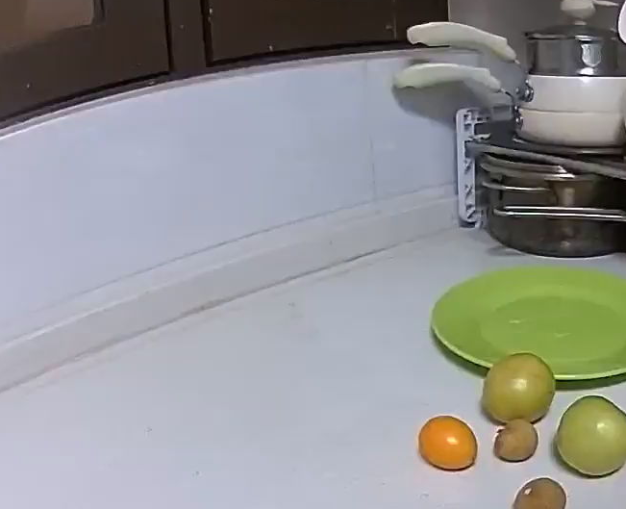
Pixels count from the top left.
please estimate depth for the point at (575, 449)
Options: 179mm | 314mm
314mm

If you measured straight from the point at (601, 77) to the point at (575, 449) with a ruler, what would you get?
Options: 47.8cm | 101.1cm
47.8cm

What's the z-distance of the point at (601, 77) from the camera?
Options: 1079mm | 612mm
612mm

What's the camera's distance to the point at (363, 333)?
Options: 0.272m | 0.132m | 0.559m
0.559m

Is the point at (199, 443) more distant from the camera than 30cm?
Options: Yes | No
Yes

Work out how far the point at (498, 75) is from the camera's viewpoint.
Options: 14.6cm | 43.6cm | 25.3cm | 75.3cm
75.3cm

